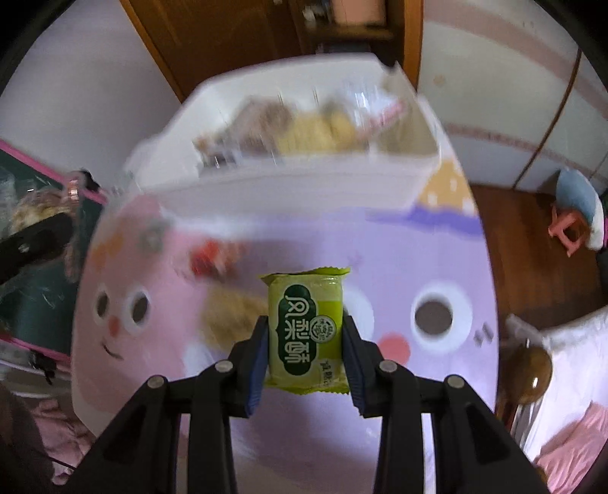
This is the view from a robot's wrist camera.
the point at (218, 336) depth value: 22.5 centimetres
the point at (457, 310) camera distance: 19.1 centimetres
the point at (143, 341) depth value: 24.0 centimetres
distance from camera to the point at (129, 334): 24.7 centimetres
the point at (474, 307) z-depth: 18.7 centimetres
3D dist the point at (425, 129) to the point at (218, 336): 29.7 centimetres
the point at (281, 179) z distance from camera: 20.3 centimetres
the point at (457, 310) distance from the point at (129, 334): 40.5 centimetres
